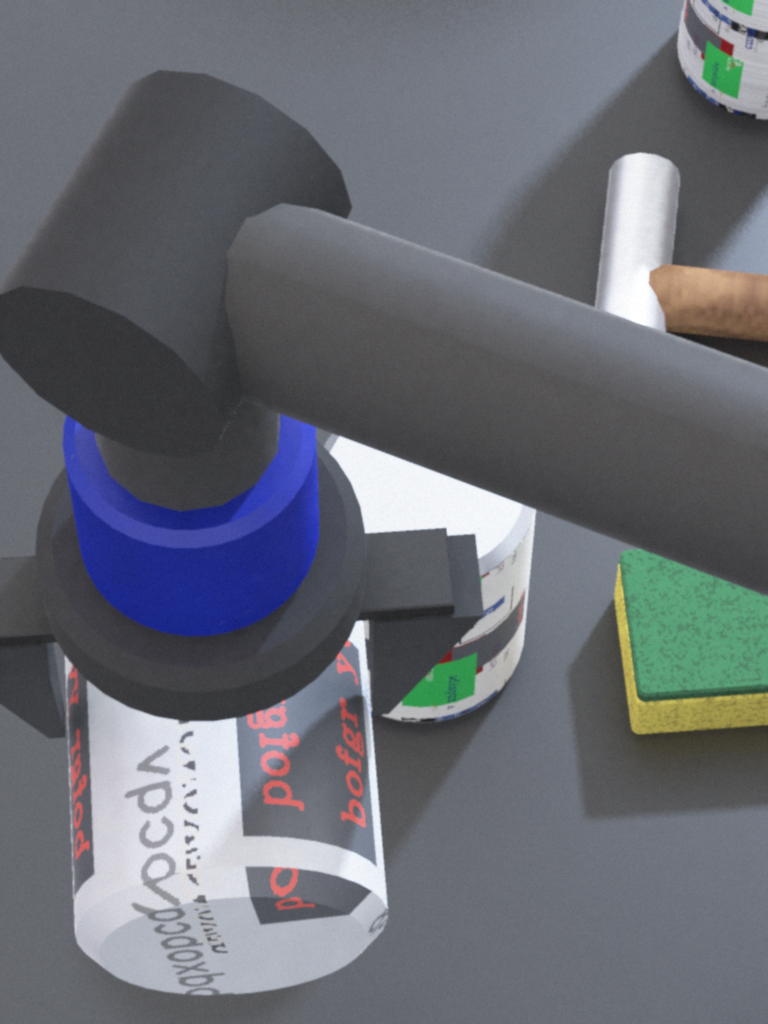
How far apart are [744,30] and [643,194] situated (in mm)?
72

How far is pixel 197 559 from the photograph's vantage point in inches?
28.94

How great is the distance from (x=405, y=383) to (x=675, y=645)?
0.481m

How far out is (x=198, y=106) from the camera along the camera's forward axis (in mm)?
666

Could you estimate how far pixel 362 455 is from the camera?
1.057 meters

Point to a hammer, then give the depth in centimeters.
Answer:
(650, 270), 119.3 centimeters

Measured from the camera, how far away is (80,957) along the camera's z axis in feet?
3.571

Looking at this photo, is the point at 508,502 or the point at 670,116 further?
the point at 670,116

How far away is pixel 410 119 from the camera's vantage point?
4.124ft

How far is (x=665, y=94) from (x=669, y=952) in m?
0.359

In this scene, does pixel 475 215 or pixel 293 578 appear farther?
pixel 475 215

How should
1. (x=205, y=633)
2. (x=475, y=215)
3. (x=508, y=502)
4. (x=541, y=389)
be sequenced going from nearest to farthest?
(x=541, y=389)
(x=205, y=633)
(x=508, y=502)
(x=475, y=215)

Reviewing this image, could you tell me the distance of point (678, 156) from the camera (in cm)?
124.9

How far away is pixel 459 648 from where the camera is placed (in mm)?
1080

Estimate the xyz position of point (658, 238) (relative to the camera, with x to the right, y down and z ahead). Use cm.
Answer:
(10.3, -10.2, 120.1)

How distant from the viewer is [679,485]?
62.8 centimetres

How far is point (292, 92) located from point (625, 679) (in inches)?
11.22

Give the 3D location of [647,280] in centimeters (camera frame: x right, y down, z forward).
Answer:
(9.8, -8.6, 119.0)
